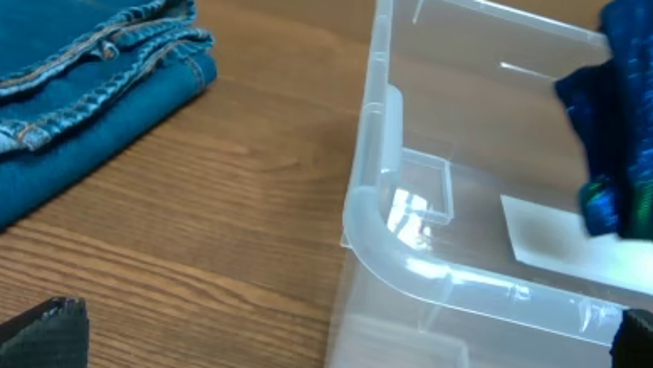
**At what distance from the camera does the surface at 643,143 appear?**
It's roughly 245 millimetres from the lens.

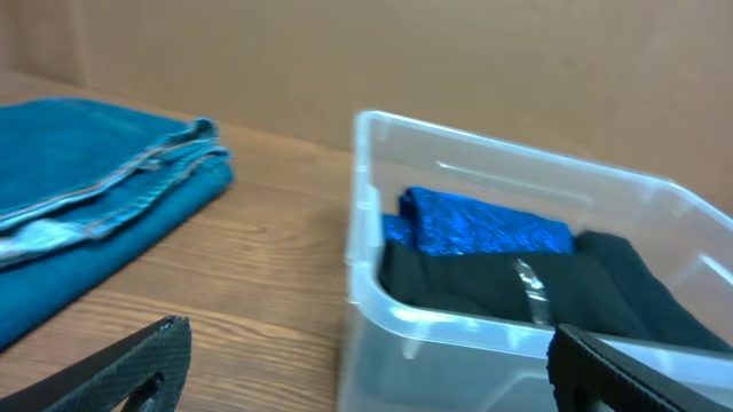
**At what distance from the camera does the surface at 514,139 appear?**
It's roughly 620 millimetres from the lens.

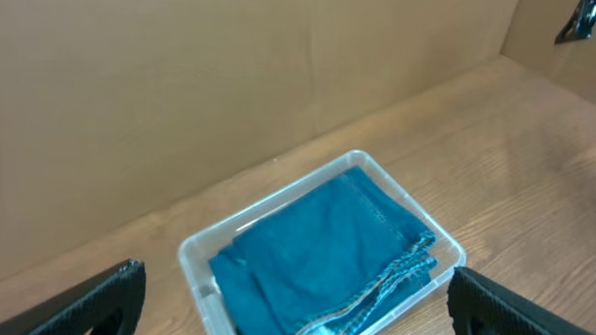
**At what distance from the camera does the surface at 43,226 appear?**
It's roughly 624 millimetres from the lens.

